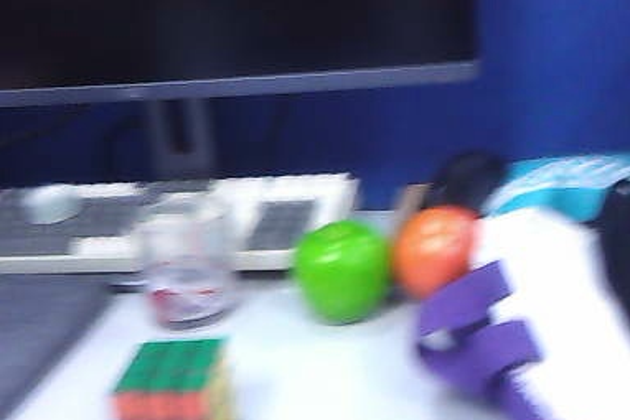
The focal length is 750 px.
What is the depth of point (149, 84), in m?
0.684
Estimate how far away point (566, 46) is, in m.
0.719
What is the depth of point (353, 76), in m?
0.650
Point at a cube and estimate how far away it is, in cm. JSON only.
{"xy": [173, 406], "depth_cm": 43.1}
